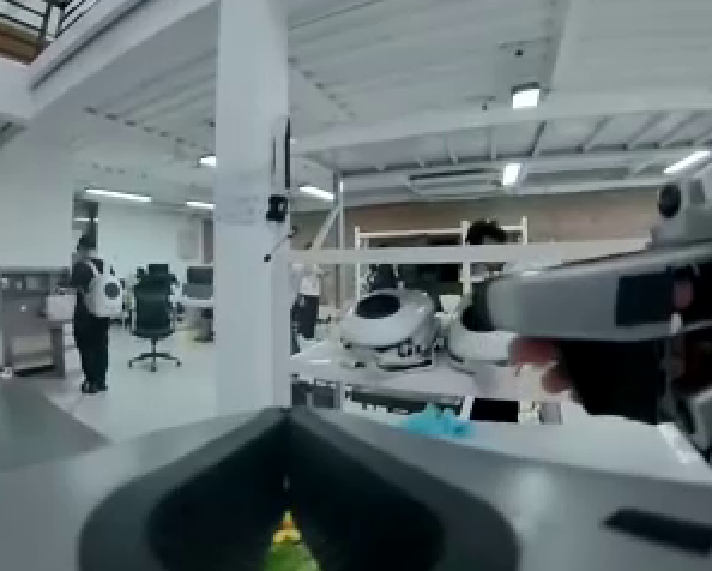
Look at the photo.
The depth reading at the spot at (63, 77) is 1.87m.
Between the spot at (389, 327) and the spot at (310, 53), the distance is 2.11m.
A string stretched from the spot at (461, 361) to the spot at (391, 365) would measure 0.24m.
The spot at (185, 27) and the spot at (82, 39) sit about 0.98m from each other.
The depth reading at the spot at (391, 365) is 1.32m.
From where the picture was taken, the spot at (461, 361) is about 1.25m away.
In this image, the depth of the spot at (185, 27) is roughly 1.48m.
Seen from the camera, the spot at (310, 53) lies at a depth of 2.28m.
